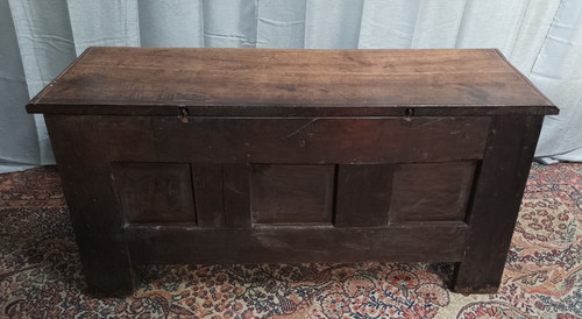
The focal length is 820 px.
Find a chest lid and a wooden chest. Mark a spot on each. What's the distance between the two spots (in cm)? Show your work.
Chest lid: pixel (288, 85), depth ≈ 207.8 cm
Wooden chest: pixel (292, 160), depth ≈ 205.4 cm
Difference across the image ≈ 18.9 cm
Depth difference = 207.8 - 205.4 = 2.4 cm
Total distance = √(difference across the image² + depth difference²) = √(18.9² + 2.4²) = 19.1 cm
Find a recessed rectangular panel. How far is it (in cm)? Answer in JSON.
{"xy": [431, 191], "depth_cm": 213.8}
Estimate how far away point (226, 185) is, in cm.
209.7
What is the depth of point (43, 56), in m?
2.626
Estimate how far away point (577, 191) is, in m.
2.798
